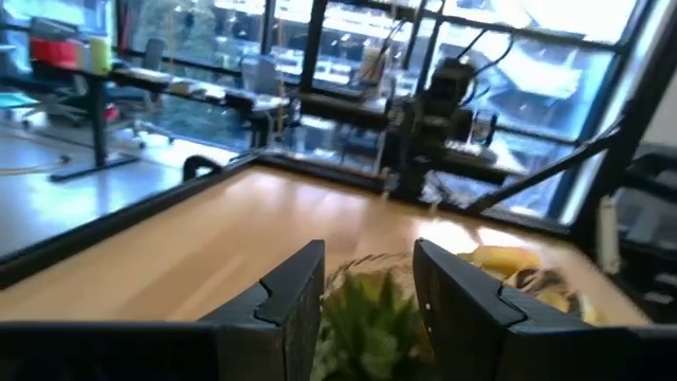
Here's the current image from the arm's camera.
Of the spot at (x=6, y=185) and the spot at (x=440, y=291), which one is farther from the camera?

the spot at (x=6, y=185)

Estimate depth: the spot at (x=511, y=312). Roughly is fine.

62mm

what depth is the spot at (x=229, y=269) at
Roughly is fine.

398mm

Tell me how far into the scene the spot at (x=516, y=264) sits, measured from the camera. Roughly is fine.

432mm

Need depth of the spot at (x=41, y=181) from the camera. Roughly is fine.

2766mm

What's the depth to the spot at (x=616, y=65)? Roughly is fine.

2869mm

